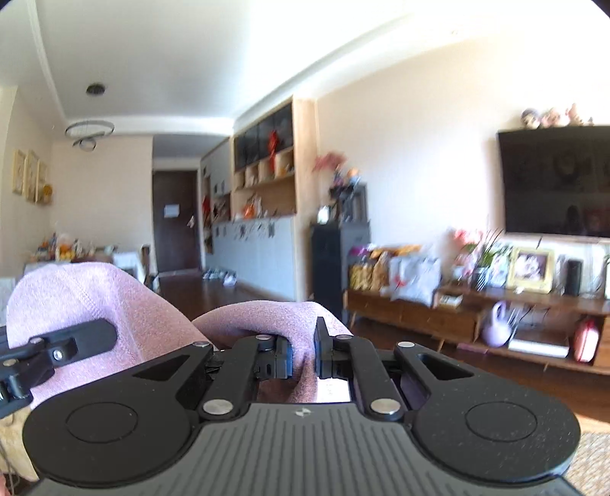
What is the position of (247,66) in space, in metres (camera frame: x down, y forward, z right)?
(-1.843, 2.339, -0.538)

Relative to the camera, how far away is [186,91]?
266.7 cm

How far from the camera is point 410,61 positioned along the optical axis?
177.1 cm

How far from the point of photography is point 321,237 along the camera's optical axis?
2.42 m

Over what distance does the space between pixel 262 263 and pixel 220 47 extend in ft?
7.80

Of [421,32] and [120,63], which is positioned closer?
[421,32]

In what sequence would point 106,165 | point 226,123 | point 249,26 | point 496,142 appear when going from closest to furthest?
point 496,142, point 249,26, point 106,165, point 226,123

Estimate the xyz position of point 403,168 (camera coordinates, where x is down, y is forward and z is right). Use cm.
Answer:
(-66.1, 203.3, 79.1)

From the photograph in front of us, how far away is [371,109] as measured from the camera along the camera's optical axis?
2191 mm

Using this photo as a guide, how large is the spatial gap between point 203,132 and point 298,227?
2.14 metres

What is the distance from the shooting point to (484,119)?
1.43 meters

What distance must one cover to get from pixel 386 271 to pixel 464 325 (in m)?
0.71

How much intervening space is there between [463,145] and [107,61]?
3020 millimetres

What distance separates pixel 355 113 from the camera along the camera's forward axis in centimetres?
234.0

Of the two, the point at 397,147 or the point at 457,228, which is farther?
the point at 397,147

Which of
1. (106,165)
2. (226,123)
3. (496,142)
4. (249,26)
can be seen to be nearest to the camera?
(496,142)

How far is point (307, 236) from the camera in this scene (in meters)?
2.83

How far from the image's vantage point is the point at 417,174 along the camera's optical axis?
1945 mm

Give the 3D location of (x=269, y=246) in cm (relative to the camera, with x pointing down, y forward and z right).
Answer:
(-7.7, 316.2, -36.1)

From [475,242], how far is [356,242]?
99.4 cm

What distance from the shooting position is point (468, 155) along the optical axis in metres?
1.58

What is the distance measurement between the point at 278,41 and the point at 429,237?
2.05 metres
